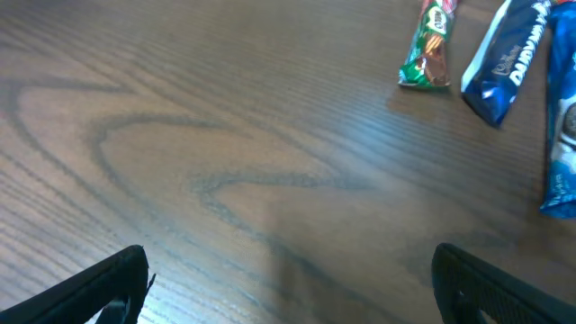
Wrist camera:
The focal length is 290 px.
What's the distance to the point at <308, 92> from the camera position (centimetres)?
22
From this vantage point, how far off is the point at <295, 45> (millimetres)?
243
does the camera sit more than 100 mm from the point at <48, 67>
yes
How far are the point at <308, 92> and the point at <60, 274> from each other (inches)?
8
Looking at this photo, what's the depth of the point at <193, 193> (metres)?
0.19
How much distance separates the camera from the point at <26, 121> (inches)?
9
